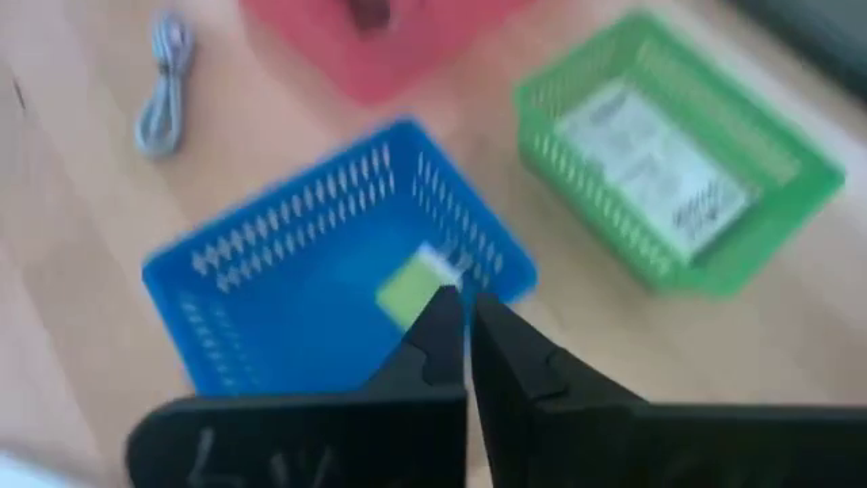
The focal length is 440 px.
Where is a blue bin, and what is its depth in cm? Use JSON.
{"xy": [293, 293], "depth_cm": 25.6}
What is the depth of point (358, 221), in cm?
27.2
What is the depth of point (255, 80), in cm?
31.2
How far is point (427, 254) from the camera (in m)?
0.232
